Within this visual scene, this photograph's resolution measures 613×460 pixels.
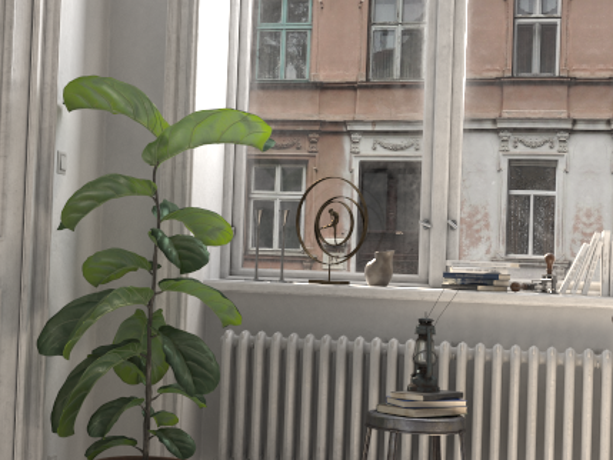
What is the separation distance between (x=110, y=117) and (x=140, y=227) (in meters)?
0.45

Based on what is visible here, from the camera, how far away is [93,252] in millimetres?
4806

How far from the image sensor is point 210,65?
5.01 metres

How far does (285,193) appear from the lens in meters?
5.26

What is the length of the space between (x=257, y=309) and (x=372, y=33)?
48.1 inches

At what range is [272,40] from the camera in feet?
17.4

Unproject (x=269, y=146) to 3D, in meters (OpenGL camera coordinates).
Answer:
(-0.13, 0.29, -4.34)

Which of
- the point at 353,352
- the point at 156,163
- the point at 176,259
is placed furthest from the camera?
the point at 353,352

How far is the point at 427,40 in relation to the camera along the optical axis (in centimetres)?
515

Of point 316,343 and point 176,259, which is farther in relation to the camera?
point 316,343

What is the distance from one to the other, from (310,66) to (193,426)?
1.55m

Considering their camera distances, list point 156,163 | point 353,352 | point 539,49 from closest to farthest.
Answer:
point 156,163
point 353,352
point 539,49

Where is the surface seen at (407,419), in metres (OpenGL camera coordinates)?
(0.33, -0.62, -4.22)

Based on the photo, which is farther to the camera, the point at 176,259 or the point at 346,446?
the point at 346,446

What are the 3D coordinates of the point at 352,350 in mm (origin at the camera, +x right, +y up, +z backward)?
(169, -454, -4804)

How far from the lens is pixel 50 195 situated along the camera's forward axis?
4251 millimetres

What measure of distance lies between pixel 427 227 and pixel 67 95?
1599 millimetres

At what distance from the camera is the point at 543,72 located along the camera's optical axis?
5082 mm

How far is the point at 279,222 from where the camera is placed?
5257 millimetres

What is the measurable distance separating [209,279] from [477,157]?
118 centimetres

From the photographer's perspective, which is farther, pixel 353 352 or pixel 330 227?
pixel 330 227

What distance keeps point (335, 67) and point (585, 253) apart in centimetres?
126

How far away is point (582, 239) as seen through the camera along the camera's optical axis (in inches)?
198
